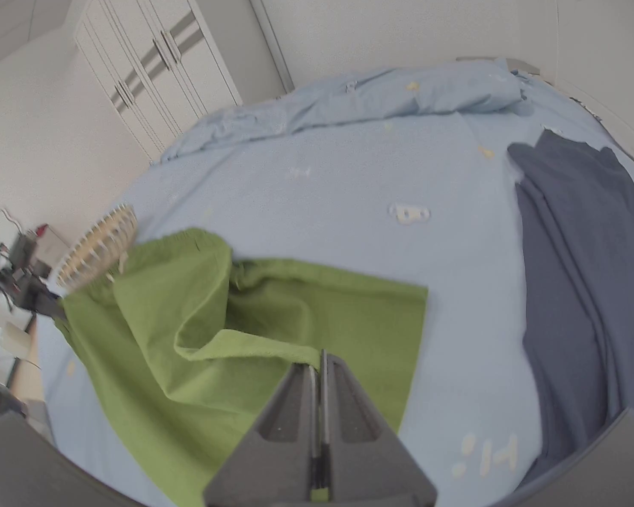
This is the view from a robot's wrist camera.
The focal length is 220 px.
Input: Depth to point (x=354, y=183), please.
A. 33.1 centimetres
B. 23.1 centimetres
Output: A
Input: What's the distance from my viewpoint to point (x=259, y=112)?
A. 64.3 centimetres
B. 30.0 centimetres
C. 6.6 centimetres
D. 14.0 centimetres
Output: A
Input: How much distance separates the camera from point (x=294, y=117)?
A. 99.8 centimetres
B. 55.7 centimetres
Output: B
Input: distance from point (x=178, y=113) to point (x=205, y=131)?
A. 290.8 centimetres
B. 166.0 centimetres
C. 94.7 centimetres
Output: C
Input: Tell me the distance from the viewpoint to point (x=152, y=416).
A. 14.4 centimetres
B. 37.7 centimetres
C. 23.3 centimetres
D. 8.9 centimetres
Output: A
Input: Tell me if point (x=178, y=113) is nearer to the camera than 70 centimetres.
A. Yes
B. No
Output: B
